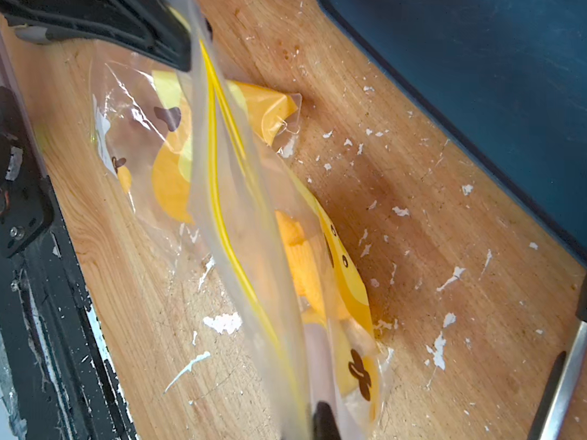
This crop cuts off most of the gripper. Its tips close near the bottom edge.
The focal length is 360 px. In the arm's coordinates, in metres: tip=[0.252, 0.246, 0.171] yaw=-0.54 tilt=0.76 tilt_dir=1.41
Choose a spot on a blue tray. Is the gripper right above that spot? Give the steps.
Blue tray: at (582, 39)
Going straight down, the gripper lands at: (391, 355)
Gap right in the image ≈ 0.129 m
Gap up in the image ≈ 0.182 m
Image right, in the arm's axes = (cos(yaw), sin(yaw)) = (cos(-0.54), sin(-0.54)) = (0.858, -0.514)
Image up, in the arm's axes = (-sin(yaw), cos(yaw)) = (0.514, 0.858)
Move = gap right · image right + gap up · image up = 0.129 · (0.858, -0.514) + 0.182 · (0.514, 0.858) = (0.204, 0.090) m
Target = tip + move = (0.252, 0.246) + (0.204, 0.090) = (0.456, 0.336) m
Length of the move = √(0.204² + 0.090²) = 0.223 m
Lined up (within 0.02 m)? 0.223 ≥ 0.02, so no
